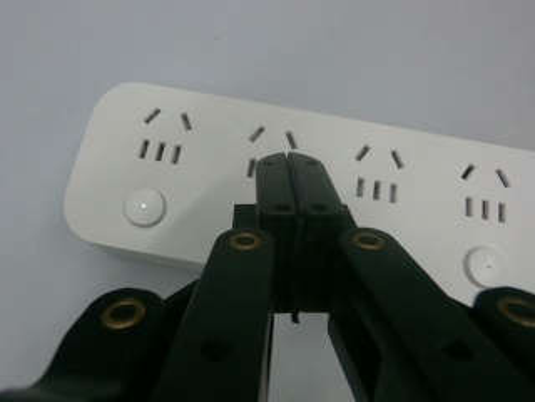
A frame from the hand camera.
[request] Quick check: is the round white button at [146, 201] more than 3 cm wide?
[reply] No
[request] Considering the location of the power strip at [490, 208], what displacement along the camera's left/right, up/down and forward/back would the round white button at [146, 201] need to reach it? Measure in cm.
[reply] 13.0 cm right / 0.3 cm down / 0.4 cm forward
